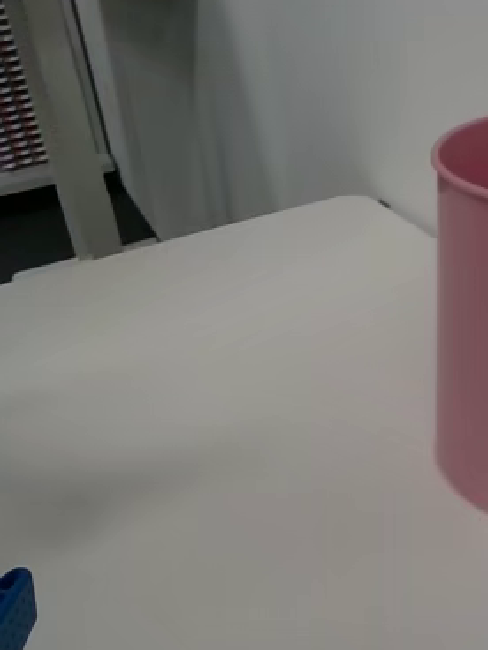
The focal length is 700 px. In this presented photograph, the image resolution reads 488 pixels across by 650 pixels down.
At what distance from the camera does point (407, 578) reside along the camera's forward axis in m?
0.41

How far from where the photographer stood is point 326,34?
957mm

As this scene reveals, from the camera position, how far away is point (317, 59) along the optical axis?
100.3cm

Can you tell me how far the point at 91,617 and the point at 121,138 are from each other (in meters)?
2.78

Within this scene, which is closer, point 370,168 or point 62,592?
point 62,592

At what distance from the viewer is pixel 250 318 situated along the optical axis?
699 millimetres

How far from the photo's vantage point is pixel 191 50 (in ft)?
5.24

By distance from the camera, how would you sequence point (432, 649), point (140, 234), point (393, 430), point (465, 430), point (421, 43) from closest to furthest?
point (432, 649) → point (465, 430) → point (393, 430) → point (421, 43) → point (140, 234)

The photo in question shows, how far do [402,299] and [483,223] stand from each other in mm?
347

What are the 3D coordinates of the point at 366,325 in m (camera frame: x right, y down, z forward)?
(0.117, 0.001, 0.662)

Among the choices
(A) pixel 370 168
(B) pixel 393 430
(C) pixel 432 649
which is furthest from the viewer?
(A) pixel 370 168

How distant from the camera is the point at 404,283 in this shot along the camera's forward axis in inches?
28.53

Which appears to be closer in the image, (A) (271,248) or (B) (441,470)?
(B) (441,470)

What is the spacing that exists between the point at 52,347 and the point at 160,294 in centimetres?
13.2

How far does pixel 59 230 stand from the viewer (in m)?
3.10

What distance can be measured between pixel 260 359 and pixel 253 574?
24.4 cm

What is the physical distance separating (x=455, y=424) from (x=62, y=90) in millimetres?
1282

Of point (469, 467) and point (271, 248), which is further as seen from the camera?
point (271, 248)

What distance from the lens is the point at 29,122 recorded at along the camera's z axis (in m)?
3.31

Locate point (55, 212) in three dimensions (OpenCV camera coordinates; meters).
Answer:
(-0.860, -0.509, 3.275)

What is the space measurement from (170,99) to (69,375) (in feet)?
4.71

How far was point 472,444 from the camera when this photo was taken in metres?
0.43

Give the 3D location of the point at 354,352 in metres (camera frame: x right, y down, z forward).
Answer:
(0.100, 0.025, 0.626)
